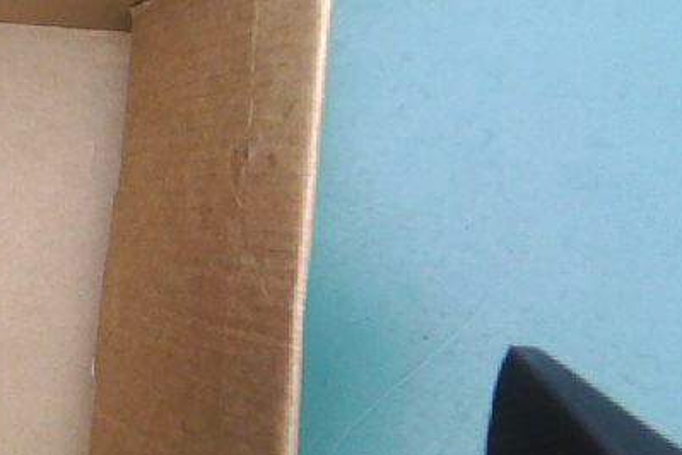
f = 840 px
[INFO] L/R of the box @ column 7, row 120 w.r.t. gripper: Left.
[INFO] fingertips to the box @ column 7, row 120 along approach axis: 176 millimeters.
